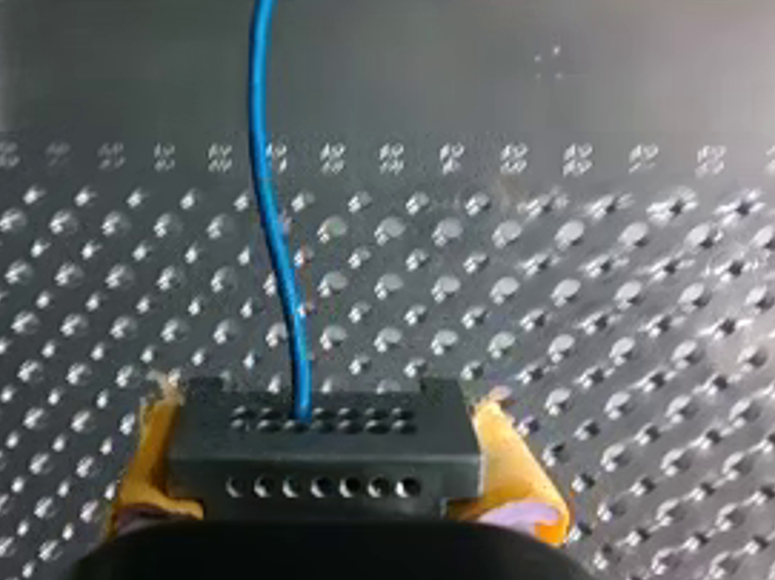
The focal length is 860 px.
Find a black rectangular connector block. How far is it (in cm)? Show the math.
Position in the image: (378, 461)
Edge pixels: (170, 450), (479, 450)
Span in the image = 479 - 170 = 309 px
True span ~ 4.0 cm
Distance = focal length * true span / span in the image = 860 * 4.0 / 309 = 11.1 cm
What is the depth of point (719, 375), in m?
0.291
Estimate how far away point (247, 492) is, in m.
0.111
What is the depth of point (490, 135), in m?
0.281
